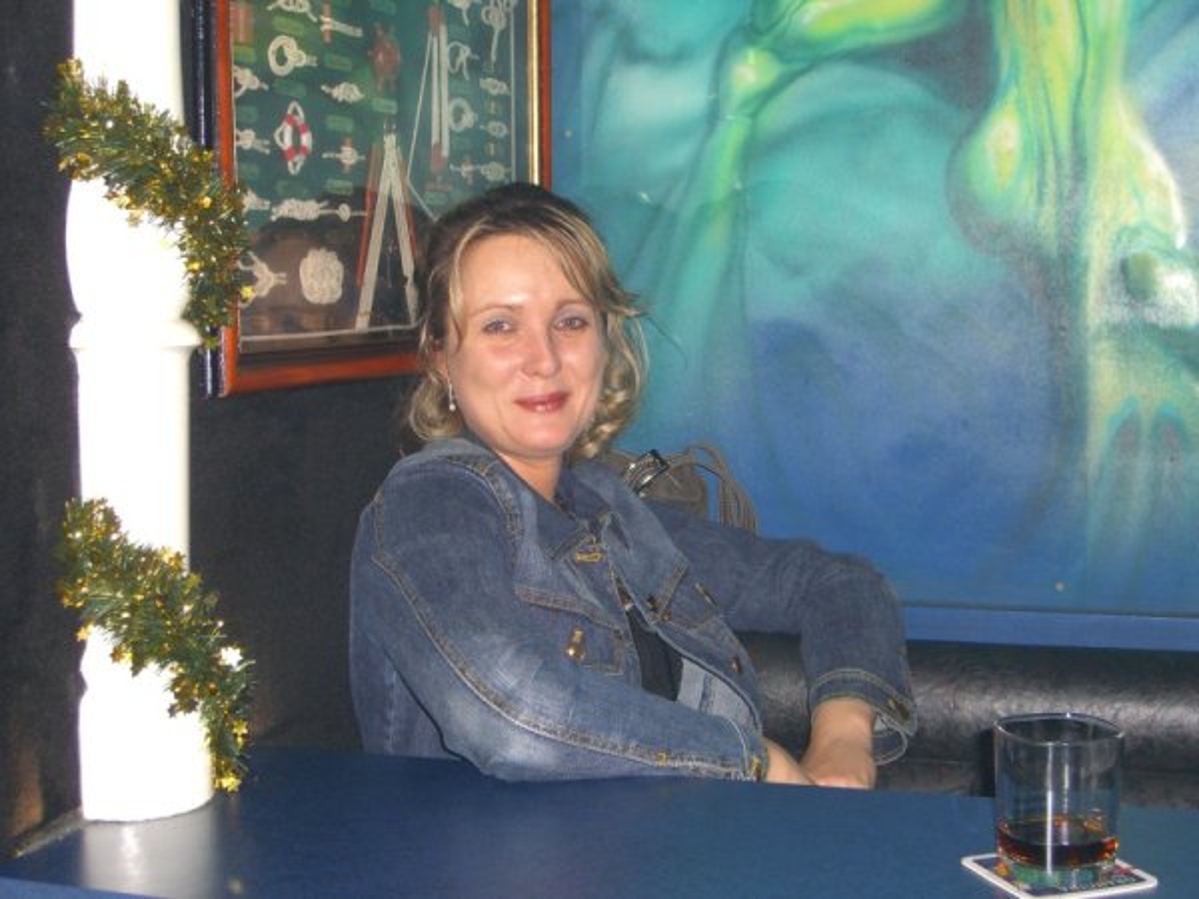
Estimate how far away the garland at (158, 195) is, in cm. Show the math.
Edge pixels: (59, 66), (252, 300)
True span ≈ 20.6 cm
Span in the image = √((252 - 59)² + (300 - 66)²) = 303 px
Focal length ≈ 1970 px
Distance from the camera = focal length · true span / span in the image = 1970 · 20.6 / 303 = 133.9 cm
